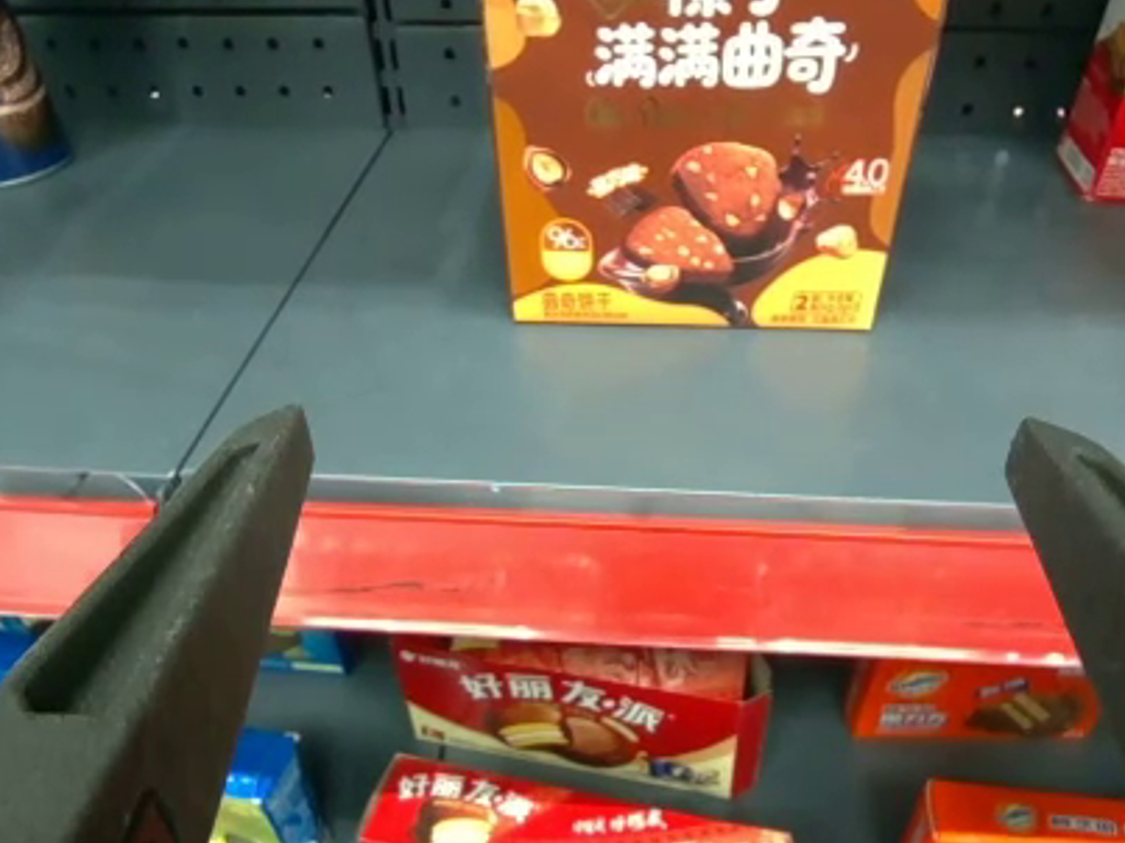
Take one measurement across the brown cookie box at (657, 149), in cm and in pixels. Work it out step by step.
Real size ≈ 13.6 cm
Edge pixels: (498, 149), (911, 149)
Apparent size = 911 − 498 = 413 px
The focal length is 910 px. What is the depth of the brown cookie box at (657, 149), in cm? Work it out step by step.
Depth = focal length × real size / apparent size = 910 × 13.6 / 413 = 30.0 cm
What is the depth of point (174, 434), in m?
0.31
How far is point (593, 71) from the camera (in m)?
0.28
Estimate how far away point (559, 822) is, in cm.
52.8
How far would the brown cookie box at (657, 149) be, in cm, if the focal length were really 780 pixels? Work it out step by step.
Depth = focal length × real size / apparent size = 780 × 13.6 / 413 = 25.7 cm
